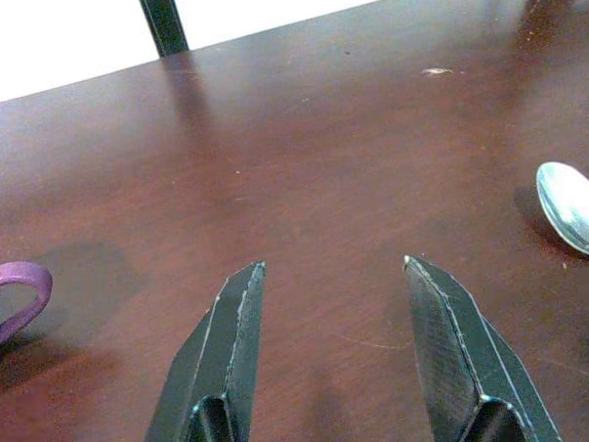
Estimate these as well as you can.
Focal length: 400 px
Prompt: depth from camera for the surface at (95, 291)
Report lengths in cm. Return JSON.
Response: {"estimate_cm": 25.8}

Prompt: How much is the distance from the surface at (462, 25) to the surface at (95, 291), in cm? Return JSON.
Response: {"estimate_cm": 50.0}

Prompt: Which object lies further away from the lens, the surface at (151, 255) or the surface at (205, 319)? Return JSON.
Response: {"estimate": "surface at (151, 255)"}

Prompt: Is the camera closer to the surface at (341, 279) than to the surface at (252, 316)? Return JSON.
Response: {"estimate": false}

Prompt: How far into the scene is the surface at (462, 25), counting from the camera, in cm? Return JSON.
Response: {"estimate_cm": 48.9}

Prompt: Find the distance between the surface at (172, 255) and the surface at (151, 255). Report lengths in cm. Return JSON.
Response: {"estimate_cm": 1.5}

